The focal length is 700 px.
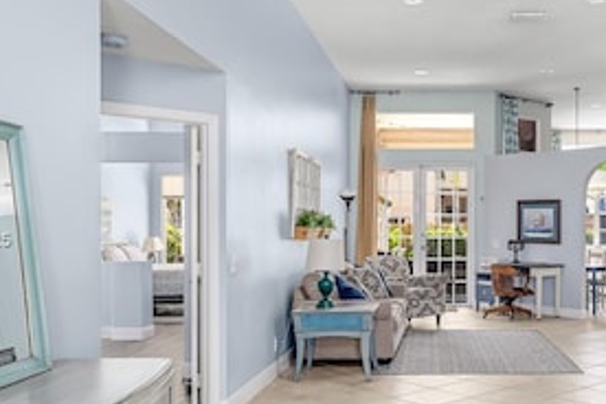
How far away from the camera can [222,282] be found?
196 inches

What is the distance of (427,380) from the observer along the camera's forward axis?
234 inches

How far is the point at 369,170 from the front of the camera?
10644 mm

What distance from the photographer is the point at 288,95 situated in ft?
22.3

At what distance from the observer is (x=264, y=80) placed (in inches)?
233

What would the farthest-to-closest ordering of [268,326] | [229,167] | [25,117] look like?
[268,326] > [229,167] > [25,117]

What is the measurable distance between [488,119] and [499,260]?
87.4 inches

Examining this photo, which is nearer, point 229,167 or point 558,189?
point 229,167

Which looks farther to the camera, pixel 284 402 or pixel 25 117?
pixel 284 402

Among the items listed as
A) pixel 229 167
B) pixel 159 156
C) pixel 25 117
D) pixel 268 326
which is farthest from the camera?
pixel 159 156

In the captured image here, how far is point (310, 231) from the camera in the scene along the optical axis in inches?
275

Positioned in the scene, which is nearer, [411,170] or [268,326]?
[268,326]

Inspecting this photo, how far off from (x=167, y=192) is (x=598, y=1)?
8702 millimetres

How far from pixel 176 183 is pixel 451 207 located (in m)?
4.99

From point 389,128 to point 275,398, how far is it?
812cm

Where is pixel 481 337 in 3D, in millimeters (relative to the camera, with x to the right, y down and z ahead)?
(2163, 1633, 8169)

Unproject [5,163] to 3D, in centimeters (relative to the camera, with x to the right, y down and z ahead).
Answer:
(-92, -12, 247)

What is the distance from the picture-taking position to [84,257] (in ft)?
9.72

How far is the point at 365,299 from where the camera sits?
672cm

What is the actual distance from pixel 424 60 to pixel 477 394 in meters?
4.78

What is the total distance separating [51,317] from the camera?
2.72 m

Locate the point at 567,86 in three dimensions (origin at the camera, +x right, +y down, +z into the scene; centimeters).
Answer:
(397, -174, 1012)

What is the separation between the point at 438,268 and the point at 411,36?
14.9ft
